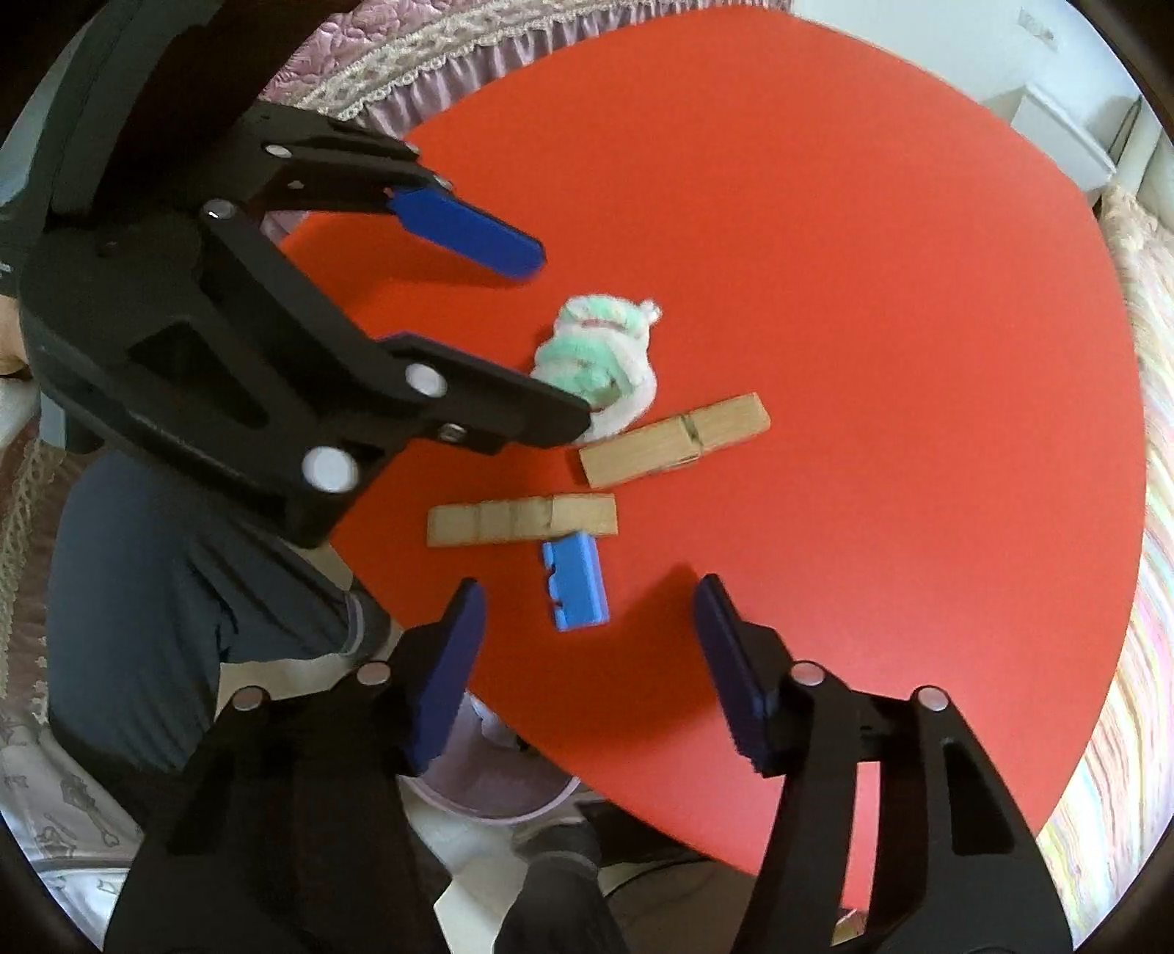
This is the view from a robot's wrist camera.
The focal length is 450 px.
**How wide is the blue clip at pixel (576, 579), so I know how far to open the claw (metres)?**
0.016 m.

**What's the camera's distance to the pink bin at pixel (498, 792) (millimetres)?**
387 mm.

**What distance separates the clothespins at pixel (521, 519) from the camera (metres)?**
0.132 m.

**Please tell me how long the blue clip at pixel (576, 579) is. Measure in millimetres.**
26 mm.

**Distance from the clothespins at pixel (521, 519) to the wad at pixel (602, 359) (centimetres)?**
5.2 cm.

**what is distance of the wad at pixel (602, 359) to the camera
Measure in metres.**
0.116 m.

